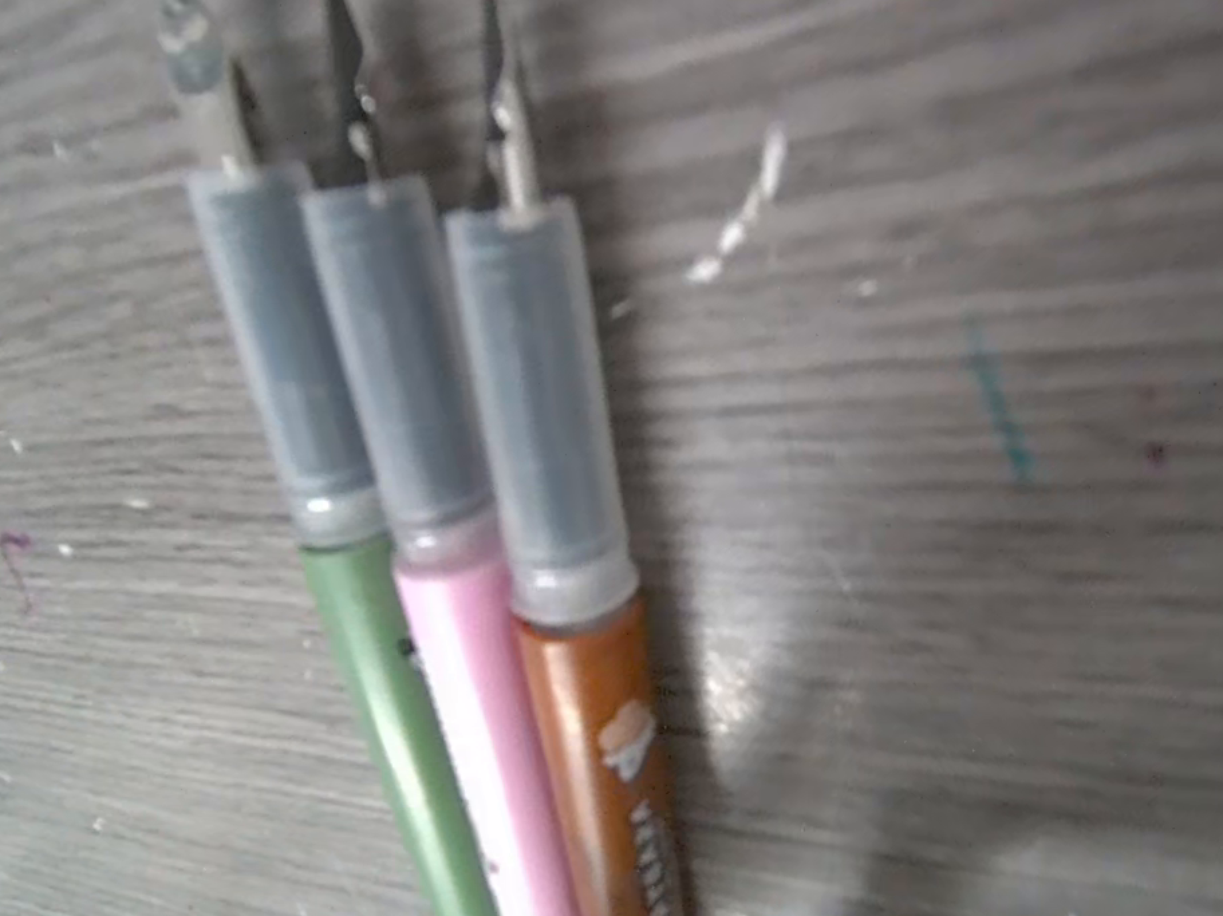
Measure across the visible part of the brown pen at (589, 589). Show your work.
Actual span ≈ 1.1 cm
Endpoints: (513, 603), (637, 582)
Apparent span = sqrt((637 - 513)^2 + (603 - 582)^2) = 126 px
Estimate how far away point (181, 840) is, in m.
0.150
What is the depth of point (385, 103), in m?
0.075
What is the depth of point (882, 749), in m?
0.083
